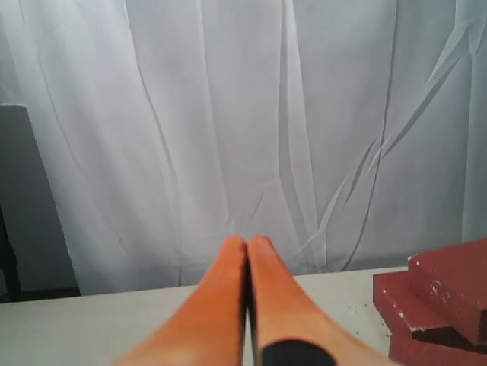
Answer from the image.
### Up or down, and how much, to bring the fingers in line with the brick at column 447, row 276 in the wrist camera picture (inches)? Answer in a sentence.
The gripper-frame vertical offset from the gripper line to the brick at column 447, row 276 comes out to 8.5 inches down.

### Along the direction of approach, how far does the brick at column 447, row 276 lie ahead of the tips (inches)? Answer in a sentence.
The axial distance from the jaws to the brick at column 447, row 276 is 11.2 inches.

### Please report the left/right offset of the brick at column 447, row 276 from the gripper. In inches, please. Answer in a sentence.
Measured left/right from the fingertips, the brick at column 447, row 276 sits 9.8 inches right.

